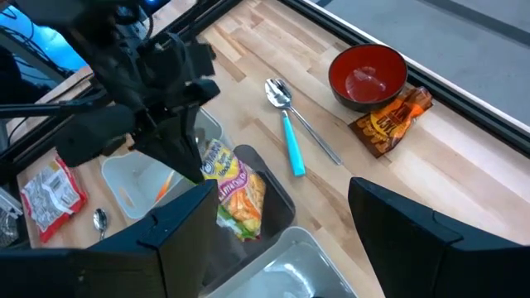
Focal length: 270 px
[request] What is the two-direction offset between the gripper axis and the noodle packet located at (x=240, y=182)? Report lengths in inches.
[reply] 1.5 to the left, then 3.8 down
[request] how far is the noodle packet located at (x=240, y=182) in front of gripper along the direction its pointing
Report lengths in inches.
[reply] 7.4
